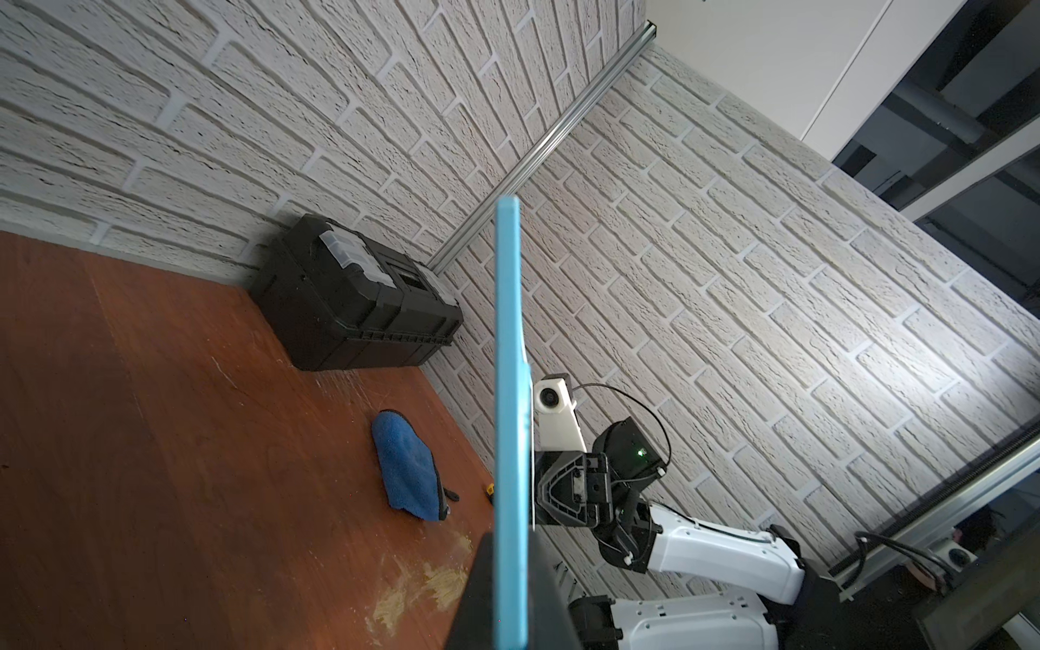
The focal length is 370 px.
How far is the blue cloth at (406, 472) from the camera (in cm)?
56.0
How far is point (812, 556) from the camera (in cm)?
64.0
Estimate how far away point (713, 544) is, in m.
0.444
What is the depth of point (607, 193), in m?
0.819
